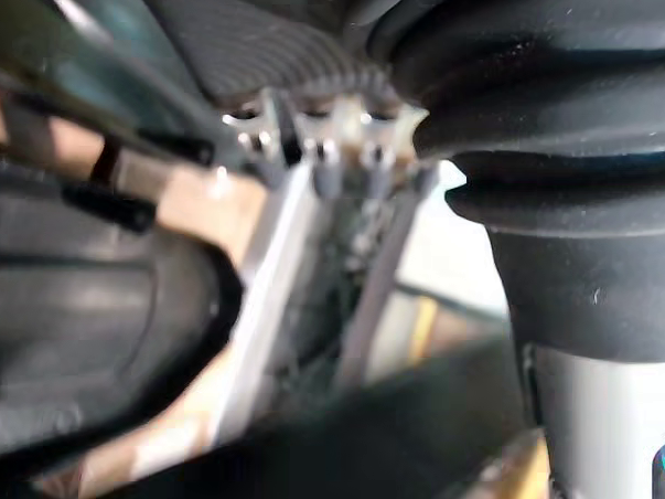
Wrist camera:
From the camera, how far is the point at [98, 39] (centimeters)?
About 11.0 cm from the camera.
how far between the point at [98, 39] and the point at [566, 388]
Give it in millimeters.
It's about 167 mm.
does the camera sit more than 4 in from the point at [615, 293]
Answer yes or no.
no
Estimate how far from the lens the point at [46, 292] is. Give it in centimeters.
Maybe 11.7 cm.
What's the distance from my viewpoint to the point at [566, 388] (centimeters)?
The camera is 7.5 cm from the point at [566, 388].
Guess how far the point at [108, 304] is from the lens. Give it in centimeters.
About 14.3 cm from the camera.
